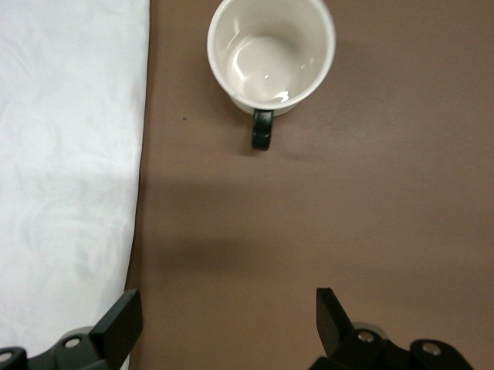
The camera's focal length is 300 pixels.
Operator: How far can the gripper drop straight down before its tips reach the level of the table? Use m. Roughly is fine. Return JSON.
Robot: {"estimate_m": 0.15}
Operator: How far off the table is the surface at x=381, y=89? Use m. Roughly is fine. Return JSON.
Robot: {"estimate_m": 0.00}
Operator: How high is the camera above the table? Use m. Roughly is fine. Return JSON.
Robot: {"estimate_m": 0.31}
